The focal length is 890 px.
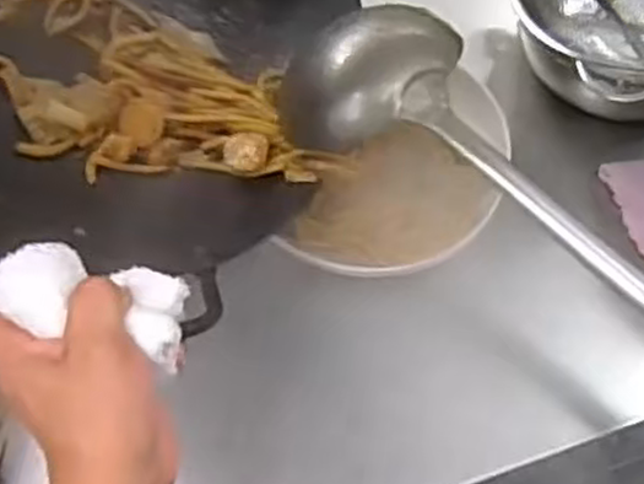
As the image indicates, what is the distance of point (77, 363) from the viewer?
43.1 cm

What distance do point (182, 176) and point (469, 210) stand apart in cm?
20.8

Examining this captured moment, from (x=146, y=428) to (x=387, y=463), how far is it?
0.274 meters

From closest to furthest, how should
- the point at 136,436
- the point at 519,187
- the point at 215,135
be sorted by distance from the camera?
the point at 136,436 → the point at 519,187 → the point at 215,135

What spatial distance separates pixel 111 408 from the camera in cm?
42.1

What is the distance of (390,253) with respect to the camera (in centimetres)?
66.2

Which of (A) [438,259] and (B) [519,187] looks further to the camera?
(A) [438,259]

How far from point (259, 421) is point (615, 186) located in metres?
0.333

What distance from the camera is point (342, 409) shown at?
0.658m

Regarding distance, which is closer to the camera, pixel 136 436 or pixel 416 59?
pixel 136 436

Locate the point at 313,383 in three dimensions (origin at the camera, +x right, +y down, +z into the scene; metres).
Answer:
(-0.006, 0.103, 0.654)

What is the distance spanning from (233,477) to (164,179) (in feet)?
0.698

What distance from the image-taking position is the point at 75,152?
614 millimetres

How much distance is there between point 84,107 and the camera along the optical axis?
622 mm

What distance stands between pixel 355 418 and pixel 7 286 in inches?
11.43

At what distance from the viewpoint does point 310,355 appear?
654 mm

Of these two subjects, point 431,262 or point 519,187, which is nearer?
point 519,187

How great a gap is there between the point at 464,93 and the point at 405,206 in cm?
11.7

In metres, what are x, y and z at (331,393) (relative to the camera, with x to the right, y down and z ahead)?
(0.008, 0.111, 0.656)

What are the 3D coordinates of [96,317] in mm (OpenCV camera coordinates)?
(-107, 36, 438)

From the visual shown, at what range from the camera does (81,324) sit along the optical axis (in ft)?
1.441

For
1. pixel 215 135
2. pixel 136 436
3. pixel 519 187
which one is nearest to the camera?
pixel 136 436

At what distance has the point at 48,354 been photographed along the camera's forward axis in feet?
1.449
